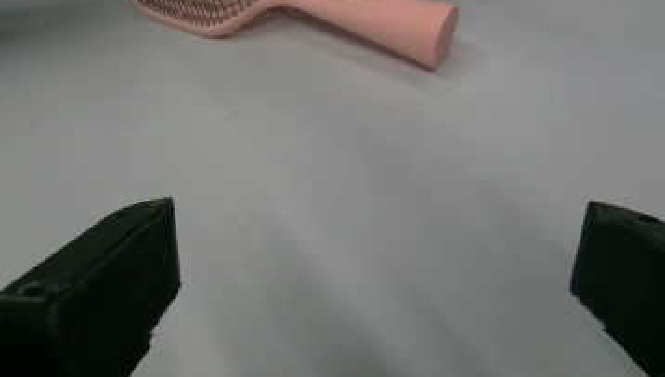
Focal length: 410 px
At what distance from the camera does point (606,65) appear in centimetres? roughly 19.3 cm
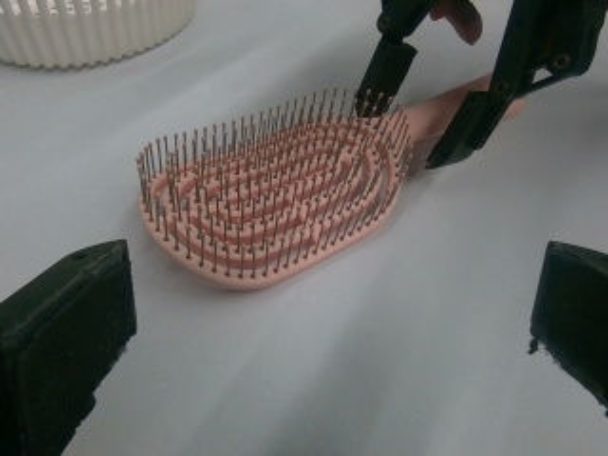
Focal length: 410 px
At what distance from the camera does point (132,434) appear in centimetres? roughly 12.4 cm
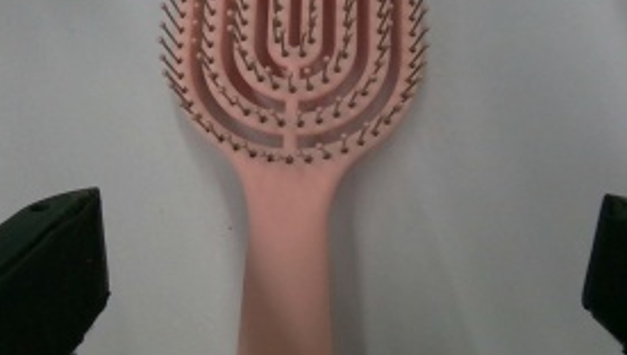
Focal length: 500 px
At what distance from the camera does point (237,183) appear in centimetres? roughly 14.6 cm
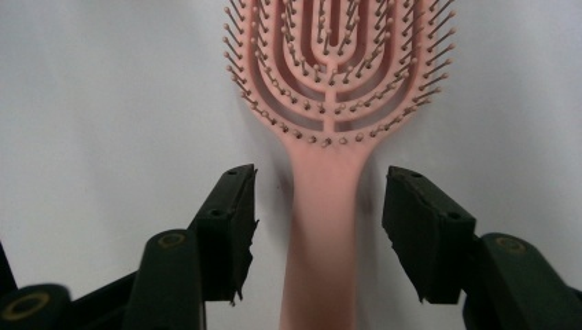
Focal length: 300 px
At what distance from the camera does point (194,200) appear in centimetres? roughly 12.1 cm
